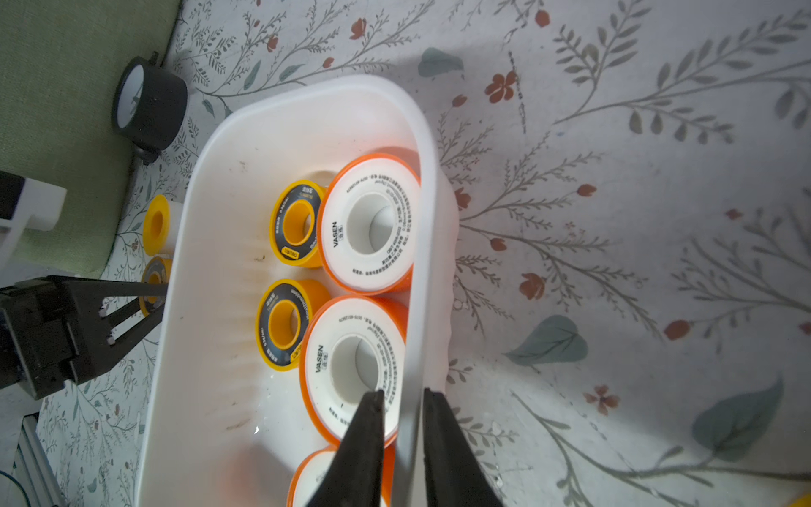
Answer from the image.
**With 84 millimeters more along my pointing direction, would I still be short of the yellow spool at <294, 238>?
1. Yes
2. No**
1. Yes

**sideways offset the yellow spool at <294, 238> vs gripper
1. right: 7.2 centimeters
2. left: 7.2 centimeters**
2. left: 7.2 centimeters

